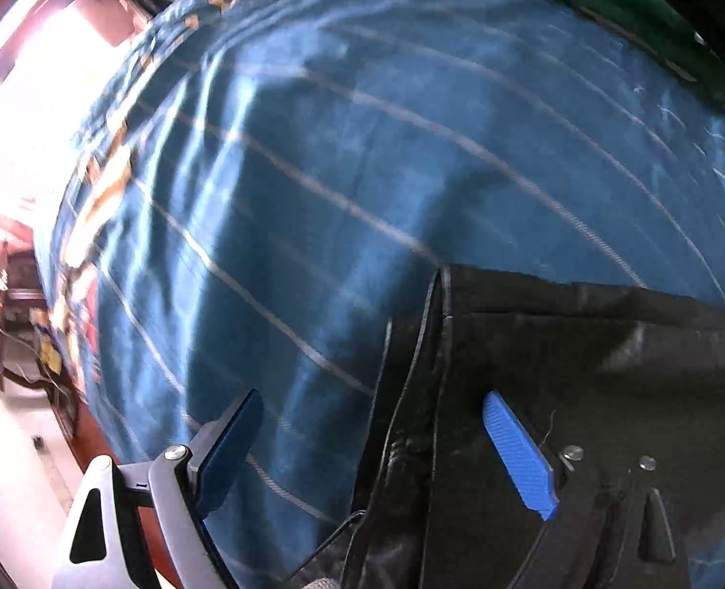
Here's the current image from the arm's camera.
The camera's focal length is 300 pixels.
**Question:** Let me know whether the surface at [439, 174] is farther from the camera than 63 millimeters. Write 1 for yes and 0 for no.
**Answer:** 1

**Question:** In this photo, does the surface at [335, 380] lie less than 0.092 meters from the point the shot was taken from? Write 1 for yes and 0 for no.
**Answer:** 0

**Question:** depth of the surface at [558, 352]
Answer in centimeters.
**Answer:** 11.6 centimeters.

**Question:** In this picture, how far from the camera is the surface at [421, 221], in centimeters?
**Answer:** It's about 14.7 centimeters away.

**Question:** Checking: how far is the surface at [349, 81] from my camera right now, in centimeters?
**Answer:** Maybe 16.1 centimeters.

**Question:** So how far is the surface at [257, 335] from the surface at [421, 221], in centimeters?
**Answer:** I'd say 10.5 centimeters.

